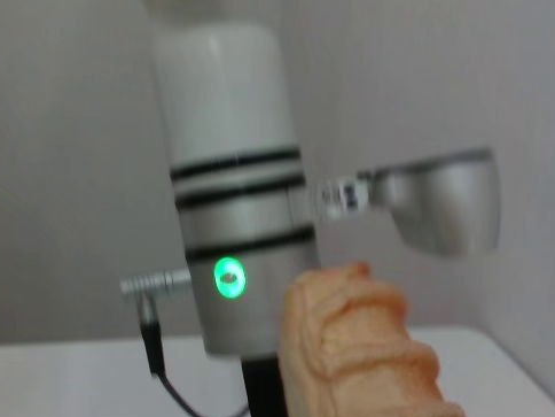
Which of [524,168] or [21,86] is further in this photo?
[21,86]

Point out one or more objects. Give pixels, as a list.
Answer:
- bread (374,403)

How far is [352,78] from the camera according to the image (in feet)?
3.35

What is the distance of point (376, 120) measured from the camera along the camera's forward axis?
95.8 cm

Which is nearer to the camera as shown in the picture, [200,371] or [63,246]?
[200,371]

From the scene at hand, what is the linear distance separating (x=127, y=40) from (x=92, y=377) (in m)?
0.56

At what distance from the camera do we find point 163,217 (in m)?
1.14

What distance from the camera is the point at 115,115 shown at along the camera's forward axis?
1050 millimetres

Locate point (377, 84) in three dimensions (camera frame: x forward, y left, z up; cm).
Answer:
(94.7, -13.5, 16.6)

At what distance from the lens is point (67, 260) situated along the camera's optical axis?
1136 mm

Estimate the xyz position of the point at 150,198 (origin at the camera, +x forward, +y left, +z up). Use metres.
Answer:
(1.121, 0.206, 0.017)

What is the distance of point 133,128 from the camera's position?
1.06 meters

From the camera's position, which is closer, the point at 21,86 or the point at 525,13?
the point at 525,13

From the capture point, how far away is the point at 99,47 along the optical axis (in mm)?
1002

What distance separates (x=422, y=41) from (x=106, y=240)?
1.957 ft

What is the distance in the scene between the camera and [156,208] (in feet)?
3.72

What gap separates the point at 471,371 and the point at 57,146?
0.69 metres

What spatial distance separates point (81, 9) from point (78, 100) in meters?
0.13
